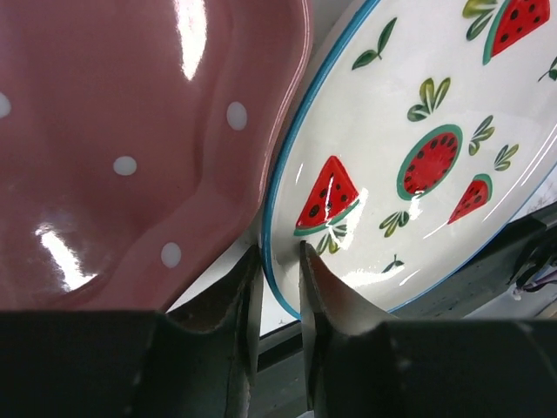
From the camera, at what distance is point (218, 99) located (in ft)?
0.288

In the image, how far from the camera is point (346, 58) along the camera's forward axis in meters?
0.102

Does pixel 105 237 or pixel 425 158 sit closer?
pixel 105 237

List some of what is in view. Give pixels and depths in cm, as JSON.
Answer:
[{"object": "pink dotted plate", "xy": [131, 131], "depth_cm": 8.4}]

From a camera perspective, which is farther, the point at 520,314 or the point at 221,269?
the point at 520,314

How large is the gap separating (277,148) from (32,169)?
65mm

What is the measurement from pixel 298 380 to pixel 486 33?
0.811 feet

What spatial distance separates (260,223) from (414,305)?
0.216 m

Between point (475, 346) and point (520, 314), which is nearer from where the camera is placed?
point (475, 346)

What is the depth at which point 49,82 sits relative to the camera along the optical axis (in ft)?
0.231

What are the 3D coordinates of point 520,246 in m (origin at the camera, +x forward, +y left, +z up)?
(0.350, -0.246, -0.037)

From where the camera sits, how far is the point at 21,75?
0.067 m

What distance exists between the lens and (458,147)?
0.166 m

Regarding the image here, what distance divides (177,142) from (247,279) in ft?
0.145

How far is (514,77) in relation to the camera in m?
0.155

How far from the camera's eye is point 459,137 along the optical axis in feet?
0.529

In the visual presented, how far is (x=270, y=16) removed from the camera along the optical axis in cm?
7.5

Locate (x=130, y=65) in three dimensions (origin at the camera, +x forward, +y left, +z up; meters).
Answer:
(0.076, 0.034, 0.032)
